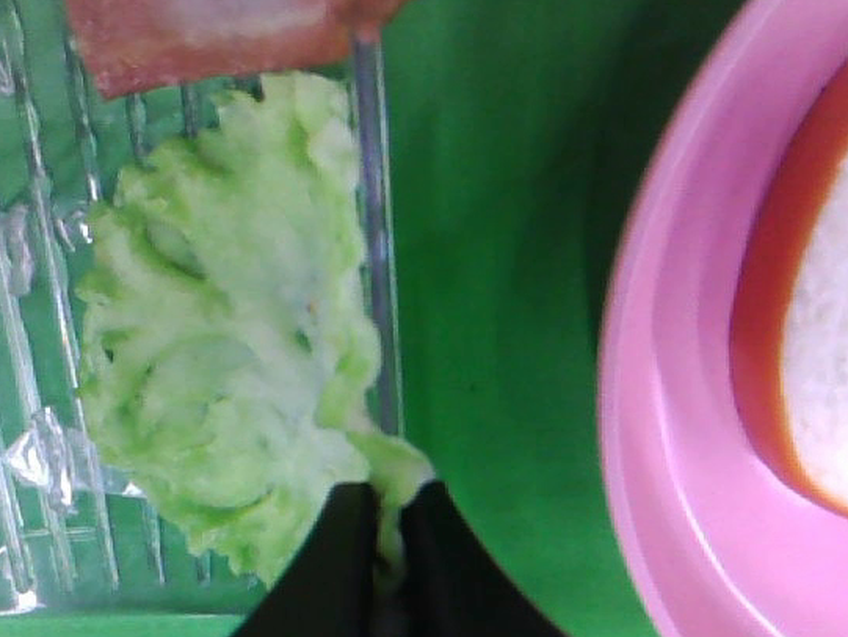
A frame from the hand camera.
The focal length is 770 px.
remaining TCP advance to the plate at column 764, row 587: 3 centimetres
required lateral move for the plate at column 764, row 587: right
